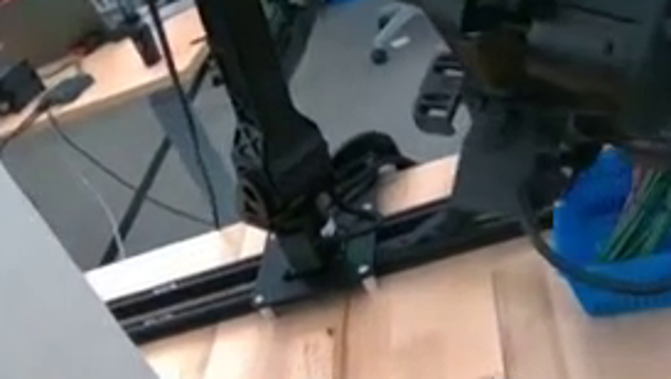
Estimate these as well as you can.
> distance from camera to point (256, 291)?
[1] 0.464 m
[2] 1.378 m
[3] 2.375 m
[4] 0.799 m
4
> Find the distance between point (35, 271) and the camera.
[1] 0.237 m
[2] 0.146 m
1
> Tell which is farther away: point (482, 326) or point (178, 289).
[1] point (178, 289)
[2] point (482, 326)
1
